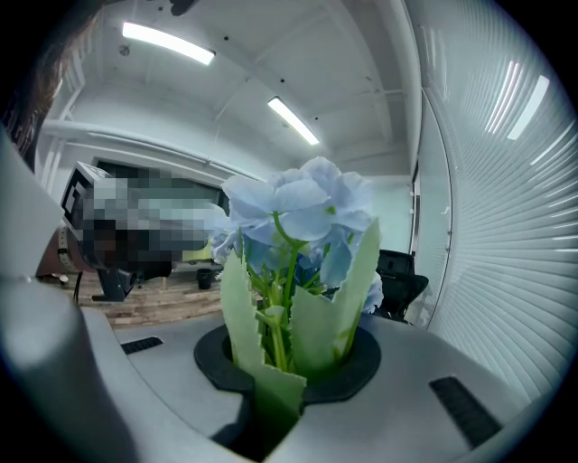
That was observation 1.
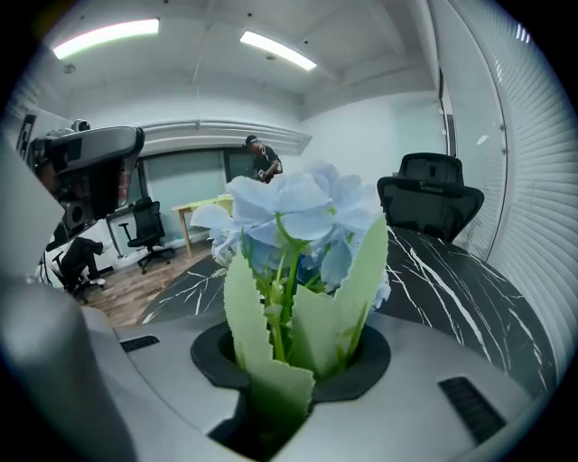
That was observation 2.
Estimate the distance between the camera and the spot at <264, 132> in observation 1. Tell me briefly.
I'd say 2.73 m.
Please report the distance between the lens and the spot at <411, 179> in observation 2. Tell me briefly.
0.46 m, roughly.
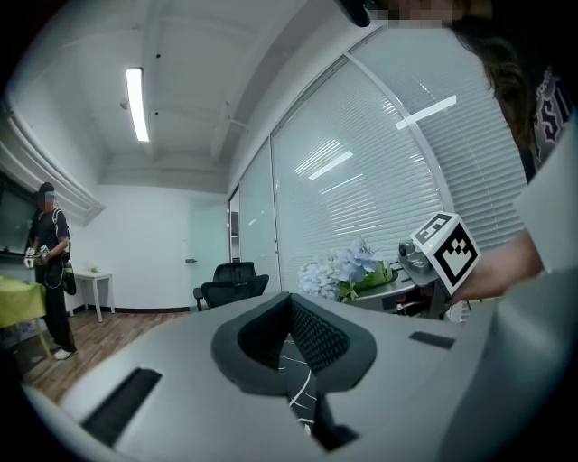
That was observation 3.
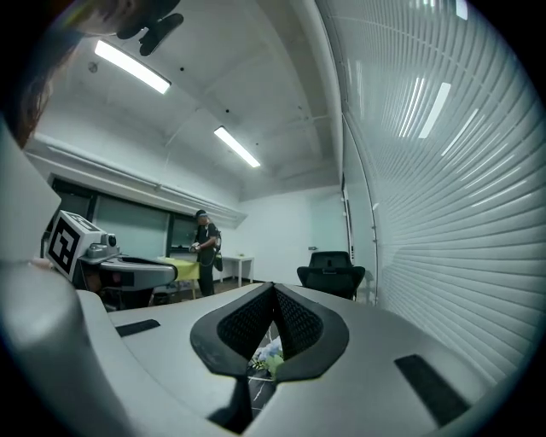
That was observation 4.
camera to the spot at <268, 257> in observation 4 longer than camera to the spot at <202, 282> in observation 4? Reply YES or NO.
YES.
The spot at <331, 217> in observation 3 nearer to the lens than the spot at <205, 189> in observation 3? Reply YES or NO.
YES.
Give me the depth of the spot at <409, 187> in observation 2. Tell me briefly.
Depth: 0.49 m.
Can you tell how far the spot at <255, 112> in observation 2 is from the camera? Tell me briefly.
The spot at <255, 112> in observation 2 sits about 2.25 m away.
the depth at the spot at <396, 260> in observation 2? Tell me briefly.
0.27 m from the camera.
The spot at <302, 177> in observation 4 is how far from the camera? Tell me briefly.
Roughly 3.37 m.
